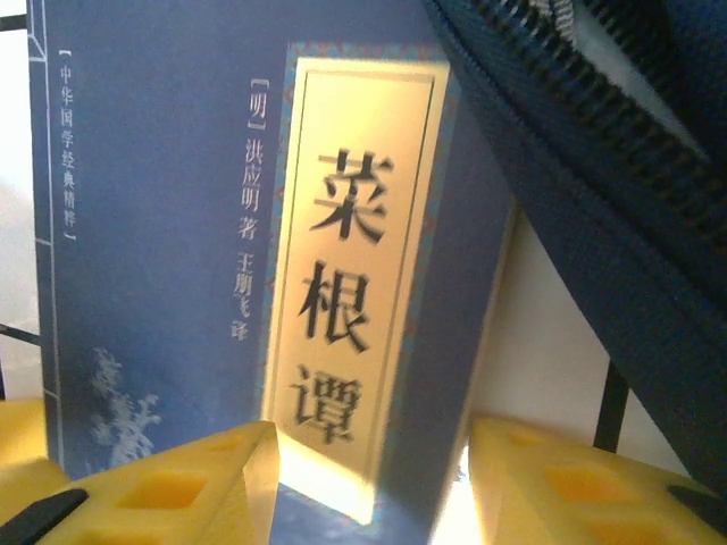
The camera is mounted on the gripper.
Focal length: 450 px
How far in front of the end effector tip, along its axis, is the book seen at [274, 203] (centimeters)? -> Around 2.1 centimeters forward.
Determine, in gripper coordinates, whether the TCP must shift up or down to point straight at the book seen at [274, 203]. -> You'd move up.
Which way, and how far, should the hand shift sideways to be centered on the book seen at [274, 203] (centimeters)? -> Close to 2.0 centimeters to the left.
